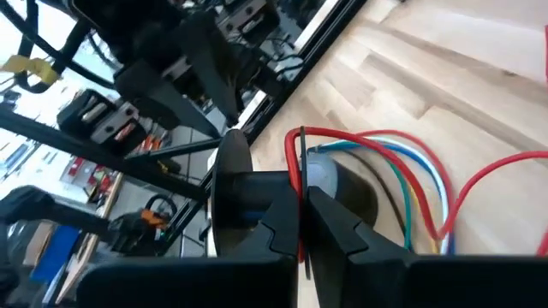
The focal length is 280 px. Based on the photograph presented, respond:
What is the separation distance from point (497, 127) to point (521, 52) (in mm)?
85

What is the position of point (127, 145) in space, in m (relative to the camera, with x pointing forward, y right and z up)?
(0.234, -0.123, 0.005)

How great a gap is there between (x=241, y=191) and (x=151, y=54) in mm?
134

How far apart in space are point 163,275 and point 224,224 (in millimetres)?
89

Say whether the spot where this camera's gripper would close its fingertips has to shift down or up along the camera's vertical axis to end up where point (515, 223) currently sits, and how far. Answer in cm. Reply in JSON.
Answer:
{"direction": "down", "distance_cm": 3.9}

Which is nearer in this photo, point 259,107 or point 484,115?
point 484,115

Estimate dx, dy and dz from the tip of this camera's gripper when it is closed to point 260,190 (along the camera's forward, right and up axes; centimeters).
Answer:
(1.4, -1.6, 0.1)

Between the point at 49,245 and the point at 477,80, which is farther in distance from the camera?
the point at 49,245

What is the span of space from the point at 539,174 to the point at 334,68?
1.255 ft

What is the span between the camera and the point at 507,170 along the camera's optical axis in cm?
23.8

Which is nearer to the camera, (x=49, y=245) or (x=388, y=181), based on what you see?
(x=388, y=181)

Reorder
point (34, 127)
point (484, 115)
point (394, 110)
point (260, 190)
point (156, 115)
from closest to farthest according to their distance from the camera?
point (260, 190), point (156, 115), point (484, 115), point (394, 110), point (34, 127)

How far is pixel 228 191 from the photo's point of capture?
0.13 metres

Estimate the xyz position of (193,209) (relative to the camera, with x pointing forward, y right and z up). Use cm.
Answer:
(76.4, -22.0, -15.9)

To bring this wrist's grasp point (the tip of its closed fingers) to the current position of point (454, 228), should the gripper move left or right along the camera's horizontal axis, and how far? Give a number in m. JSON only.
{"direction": "right", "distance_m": 0.156}

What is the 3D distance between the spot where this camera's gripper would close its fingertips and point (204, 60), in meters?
0.12

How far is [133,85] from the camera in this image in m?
0.18

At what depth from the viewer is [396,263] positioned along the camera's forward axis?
4.1cm

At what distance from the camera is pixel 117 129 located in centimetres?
21.5

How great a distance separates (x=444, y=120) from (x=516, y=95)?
6.4cm

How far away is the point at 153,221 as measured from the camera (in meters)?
0.84

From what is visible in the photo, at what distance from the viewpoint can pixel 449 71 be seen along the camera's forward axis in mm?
330

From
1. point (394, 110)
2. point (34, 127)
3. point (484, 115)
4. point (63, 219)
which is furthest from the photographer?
point (63, 219)

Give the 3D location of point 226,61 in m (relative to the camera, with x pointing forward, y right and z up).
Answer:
(0.205, -0.034, 0.067)

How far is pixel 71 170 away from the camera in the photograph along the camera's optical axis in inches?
148.04

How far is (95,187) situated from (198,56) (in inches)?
158.51

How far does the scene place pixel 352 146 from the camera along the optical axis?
1.300 feet
